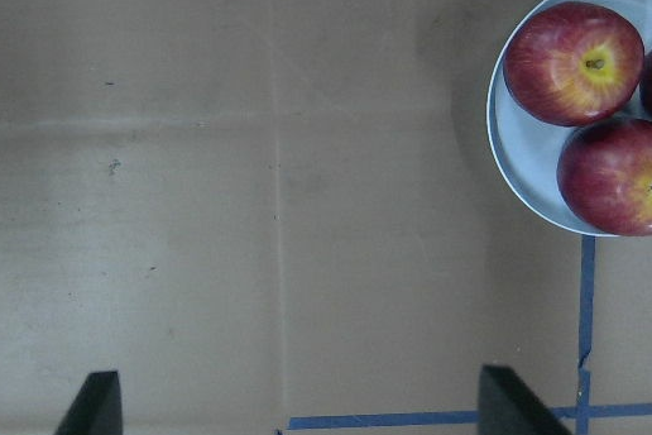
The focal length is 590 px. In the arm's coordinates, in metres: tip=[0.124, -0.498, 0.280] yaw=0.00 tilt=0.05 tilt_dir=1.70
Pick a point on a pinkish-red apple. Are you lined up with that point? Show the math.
Pinkish-red apple: pixel (574, 57)
Spot straight below the gripper: (274, 230)
Offset right in the picture ≈ 0.181 m
Offset up in the picture ≈ 0.113 m
Picture right, in the arm's axes = (cos(yaw), sin(yaw)) = (cos(0.00), sin(0.00)) = (1.000, 0.000)
Picture up, in the arm's axes = (-sin(yaw), cos(yaw)) = (0.000, 1.000)
Move = offset right * picture right + offset up * picture up = 0.181 * (1.000, 0.000) + 0.113 * (0.000, 1.000) = (0.181, 0.113) m
New position = tip + move = (0.124, -0.498) + (0.181, 0.113) = (0.305, -0.385) m
Length of the move = sqrt(0.181^2 + 0.113^2) = 0.213 m
Lined up (within 0.02 m)? 0.213 >= 0.02, so no
